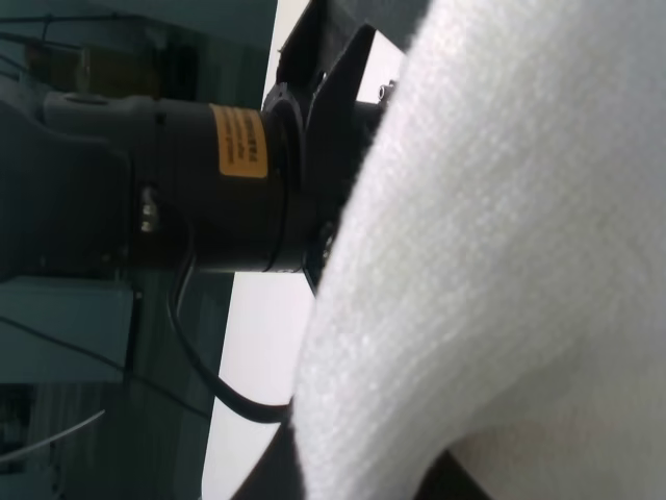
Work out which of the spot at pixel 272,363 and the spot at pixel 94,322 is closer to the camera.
the spot at pixel 272,363
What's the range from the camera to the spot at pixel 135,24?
2.40 meters
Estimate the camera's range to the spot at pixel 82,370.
2.73 meters
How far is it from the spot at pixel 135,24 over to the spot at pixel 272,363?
2.17 meters
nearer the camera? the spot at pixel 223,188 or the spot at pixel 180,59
the spot at pixel 223,188
